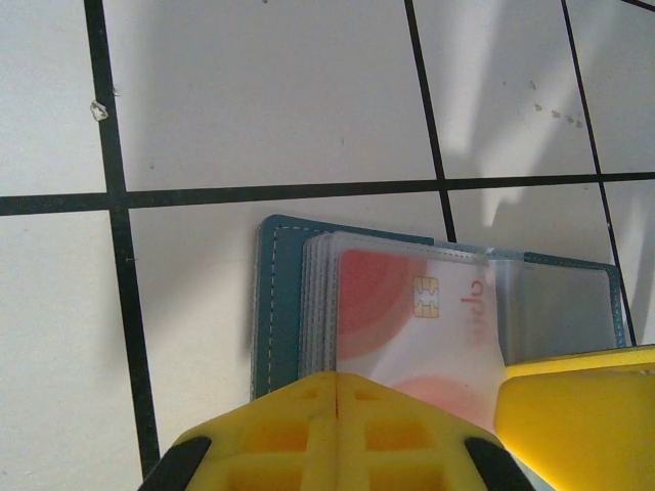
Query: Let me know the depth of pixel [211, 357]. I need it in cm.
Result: Approx. 9.6 cm
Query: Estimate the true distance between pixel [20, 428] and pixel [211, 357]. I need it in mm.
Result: Approx. 38 mm
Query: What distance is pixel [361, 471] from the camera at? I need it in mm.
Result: Approx. 56 mm
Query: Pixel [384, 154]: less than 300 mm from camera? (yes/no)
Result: Yes
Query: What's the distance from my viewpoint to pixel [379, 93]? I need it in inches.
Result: Approx. 5.2 in
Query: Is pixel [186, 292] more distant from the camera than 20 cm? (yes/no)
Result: No
